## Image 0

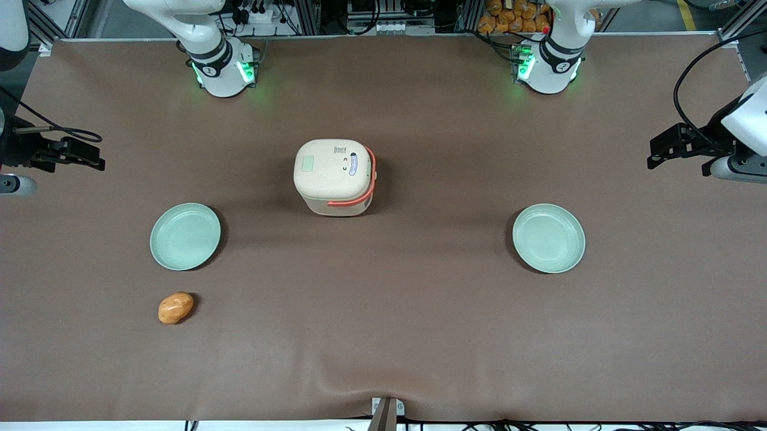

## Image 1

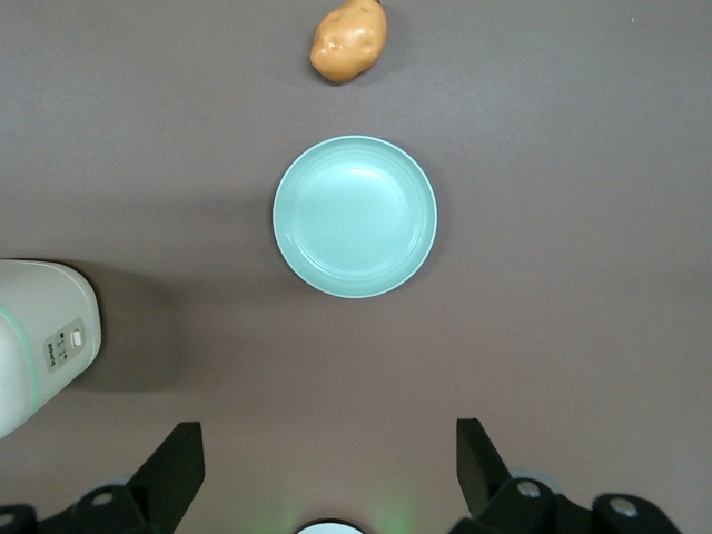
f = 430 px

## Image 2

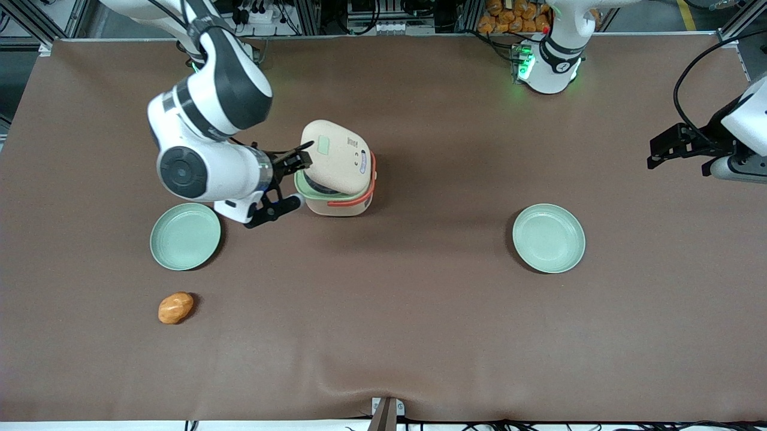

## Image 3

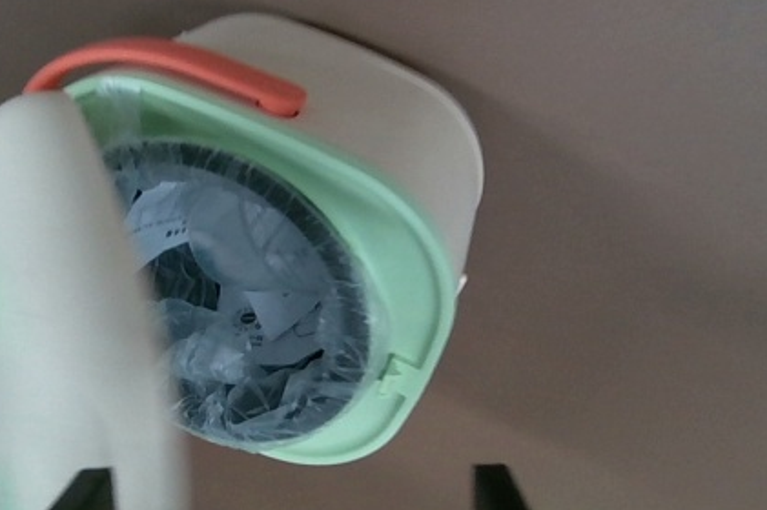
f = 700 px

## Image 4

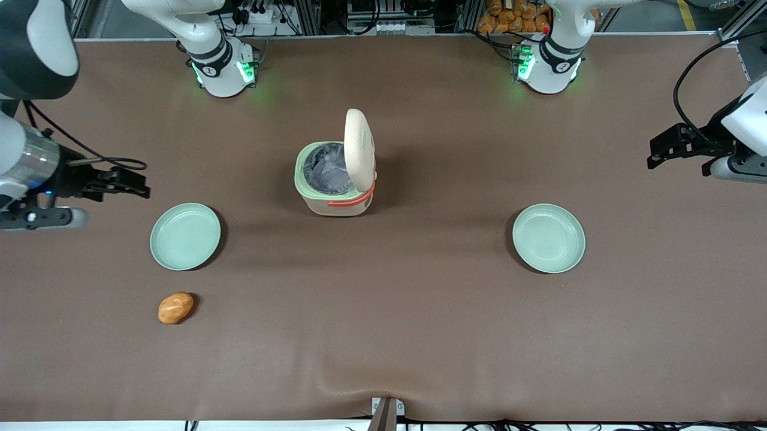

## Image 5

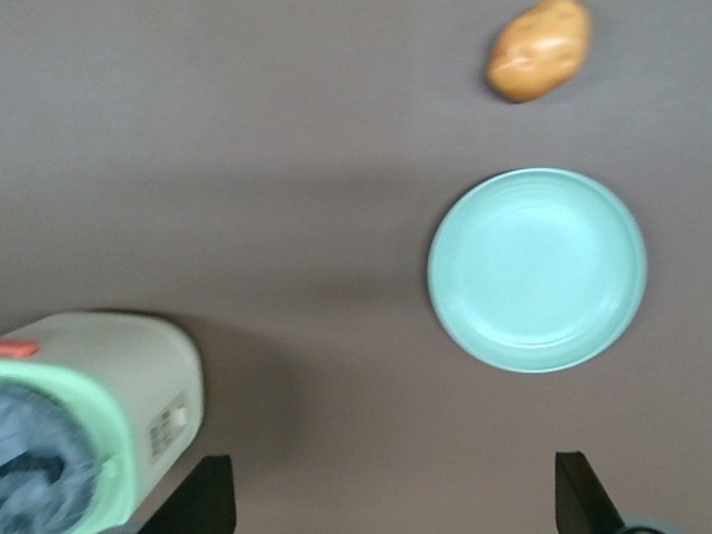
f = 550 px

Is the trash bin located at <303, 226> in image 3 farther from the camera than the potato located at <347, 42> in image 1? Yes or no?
No
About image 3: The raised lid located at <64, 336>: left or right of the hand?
left
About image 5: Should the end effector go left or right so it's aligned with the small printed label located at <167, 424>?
left
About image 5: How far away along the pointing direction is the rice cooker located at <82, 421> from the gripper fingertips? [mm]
249
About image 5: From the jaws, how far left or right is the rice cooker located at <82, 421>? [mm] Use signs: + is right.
-264
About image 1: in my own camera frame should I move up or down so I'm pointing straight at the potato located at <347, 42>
up
